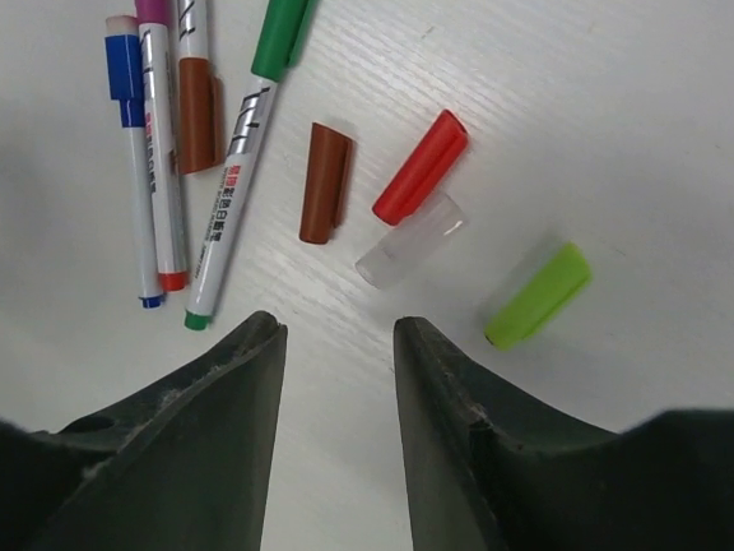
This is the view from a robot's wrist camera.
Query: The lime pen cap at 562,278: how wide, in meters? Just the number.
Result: 0.014
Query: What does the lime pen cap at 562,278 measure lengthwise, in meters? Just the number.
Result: 0.040
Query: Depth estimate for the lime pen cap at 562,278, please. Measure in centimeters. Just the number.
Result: 17.6
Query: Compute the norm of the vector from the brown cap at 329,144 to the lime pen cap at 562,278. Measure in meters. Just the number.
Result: 0.088
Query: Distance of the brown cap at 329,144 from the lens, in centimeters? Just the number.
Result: 18.7
